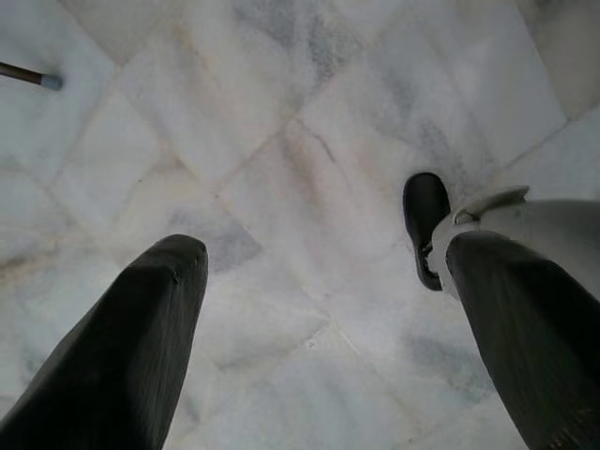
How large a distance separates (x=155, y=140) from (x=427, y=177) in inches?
19.21

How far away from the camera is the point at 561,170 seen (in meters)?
0.601

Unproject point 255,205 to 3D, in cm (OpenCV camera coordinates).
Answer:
(-8.9, -3.3, 68.8)

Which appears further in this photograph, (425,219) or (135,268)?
(425,219)

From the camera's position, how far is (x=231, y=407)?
76.9 centimetres

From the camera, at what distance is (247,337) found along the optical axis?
736 mm

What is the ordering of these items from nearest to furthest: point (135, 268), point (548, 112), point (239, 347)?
point (135, 268) → point (548, 112) → point (239, 347)

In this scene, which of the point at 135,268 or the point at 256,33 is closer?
the point at 135,268

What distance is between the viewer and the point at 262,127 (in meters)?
0.662

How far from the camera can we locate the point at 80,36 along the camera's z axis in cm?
69.0

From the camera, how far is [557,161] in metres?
0.600

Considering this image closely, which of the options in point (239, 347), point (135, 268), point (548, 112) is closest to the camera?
point (135, 268)

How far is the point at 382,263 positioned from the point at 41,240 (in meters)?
0.691

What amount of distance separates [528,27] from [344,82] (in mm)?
285

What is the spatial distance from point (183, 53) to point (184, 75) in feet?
0.118

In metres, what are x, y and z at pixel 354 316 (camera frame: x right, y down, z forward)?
(0.090, 0.168, 0.690)

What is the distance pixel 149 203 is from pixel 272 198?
0.794ft

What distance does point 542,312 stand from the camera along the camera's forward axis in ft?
0.209

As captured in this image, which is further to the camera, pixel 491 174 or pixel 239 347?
pixel 239 347

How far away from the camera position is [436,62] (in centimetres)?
60.0

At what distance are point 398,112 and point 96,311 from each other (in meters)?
0.620

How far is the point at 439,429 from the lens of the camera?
70.6 cm

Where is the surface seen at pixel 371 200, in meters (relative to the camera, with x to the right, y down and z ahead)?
(0.114, -0.040, 0.651)
